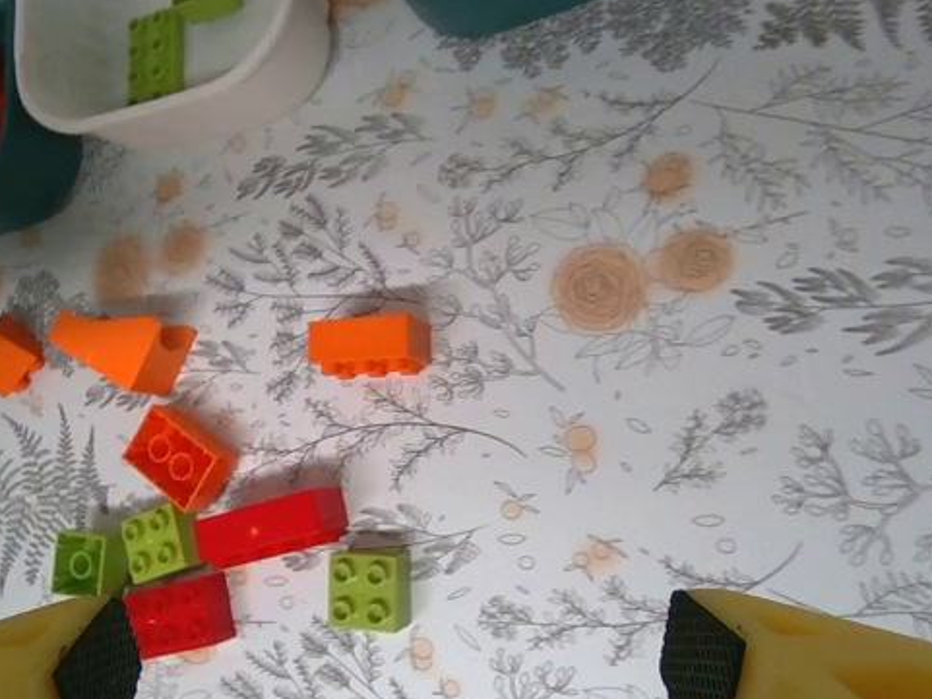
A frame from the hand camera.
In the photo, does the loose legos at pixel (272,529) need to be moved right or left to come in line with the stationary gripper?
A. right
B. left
A
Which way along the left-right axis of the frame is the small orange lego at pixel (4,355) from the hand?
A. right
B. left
B
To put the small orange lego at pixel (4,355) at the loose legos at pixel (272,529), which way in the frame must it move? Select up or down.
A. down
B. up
A
